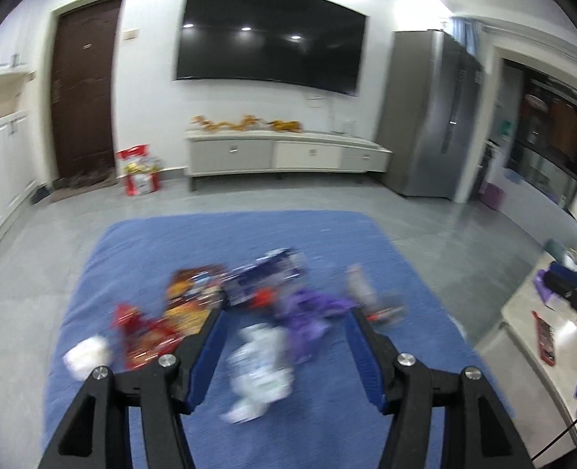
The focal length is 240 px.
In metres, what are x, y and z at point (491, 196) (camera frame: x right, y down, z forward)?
(3.040, -0.623, 2.679)

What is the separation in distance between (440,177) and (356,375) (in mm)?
2567

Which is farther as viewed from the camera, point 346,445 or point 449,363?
point 449,363

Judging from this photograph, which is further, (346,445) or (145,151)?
(145,151)

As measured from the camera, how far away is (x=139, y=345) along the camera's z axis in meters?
0.206

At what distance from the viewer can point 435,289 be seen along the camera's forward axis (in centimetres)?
108.1

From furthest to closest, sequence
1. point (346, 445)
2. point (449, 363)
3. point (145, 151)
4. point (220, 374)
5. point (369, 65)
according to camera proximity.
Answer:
point (369, 65) > point (145, 151) > point (449, 363) > point (220, 374) > point (346, 445)

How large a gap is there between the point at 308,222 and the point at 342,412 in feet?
1.211

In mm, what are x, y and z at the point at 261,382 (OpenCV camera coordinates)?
(-24, 130, 184)

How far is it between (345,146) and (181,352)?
208.3 cm

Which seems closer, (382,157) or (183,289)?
(183,289)

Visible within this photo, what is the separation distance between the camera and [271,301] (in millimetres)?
251

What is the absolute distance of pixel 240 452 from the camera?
15.3 cm

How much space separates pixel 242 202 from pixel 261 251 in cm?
120.9

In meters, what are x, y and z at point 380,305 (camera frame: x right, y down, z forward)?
(0.129, 0.097, 0.310)

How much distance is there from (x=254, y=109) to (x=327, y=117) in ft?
2.222

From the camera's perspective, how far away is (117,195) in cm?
151.7

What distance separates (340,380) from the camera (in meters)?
0.232

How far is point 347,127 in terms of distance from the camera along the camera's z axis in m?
2.114

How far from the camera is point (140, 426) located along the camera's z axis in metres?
0.149

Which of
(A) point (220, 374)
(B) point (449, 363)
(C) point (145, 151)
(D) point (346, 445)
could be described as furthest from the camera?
(C) point (145, 151)

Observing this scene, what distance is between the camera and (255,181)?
6.261ft

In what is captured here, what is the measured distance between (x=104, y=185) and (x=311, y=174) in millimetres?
1902
